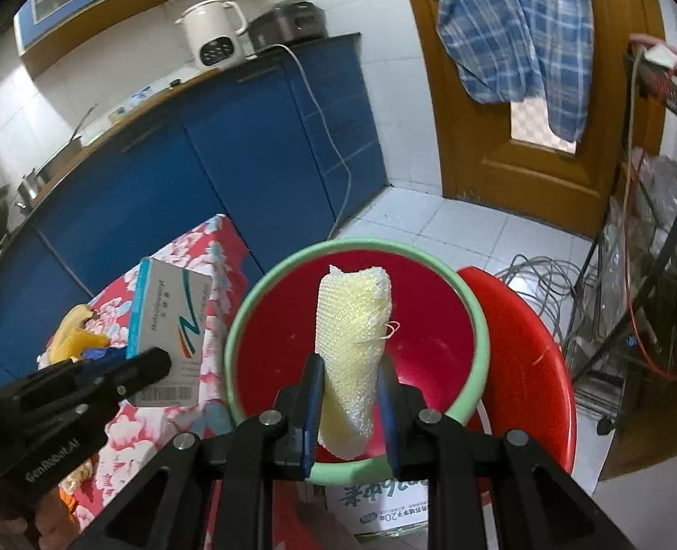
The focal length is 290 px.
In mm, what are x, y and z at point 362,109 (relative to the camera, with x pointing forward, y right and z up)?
(1076, 96, 705)

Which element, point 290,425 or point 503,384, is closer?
point 290,425

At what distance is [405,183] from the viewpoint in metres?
1.32

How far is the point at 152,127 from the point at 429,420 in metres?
0.81

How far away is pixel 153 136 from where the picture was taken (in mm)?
560

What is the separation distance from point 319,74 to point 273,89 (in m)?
0.21

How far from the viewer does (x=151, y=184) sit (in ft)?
2.00

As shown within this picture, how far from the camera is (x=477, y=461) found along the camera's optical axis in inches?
2.34

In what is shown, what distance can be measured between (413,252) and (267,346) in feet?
0.64

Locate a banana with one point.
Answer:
(68, 327)

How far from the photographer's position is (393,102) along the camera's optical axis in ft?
3.39

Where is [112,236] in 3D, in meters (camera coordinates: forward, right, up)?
(0.565, -0.580, 0.108)

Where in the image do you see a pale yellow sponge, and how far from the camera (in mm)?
(352,349), 104 mm

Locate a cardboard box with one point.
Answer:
[380, 508]

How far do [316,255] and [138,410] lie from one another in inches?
10.40

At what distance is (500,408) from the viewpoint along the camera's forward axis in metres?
0.29

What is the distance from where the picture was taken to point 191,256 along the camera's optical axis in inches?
15.20

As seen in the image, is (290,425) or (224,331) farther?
(224,331)

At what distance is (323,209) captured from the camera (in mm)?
1115

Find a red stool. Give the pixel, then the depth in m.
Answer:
(535, 363), 0.225 m
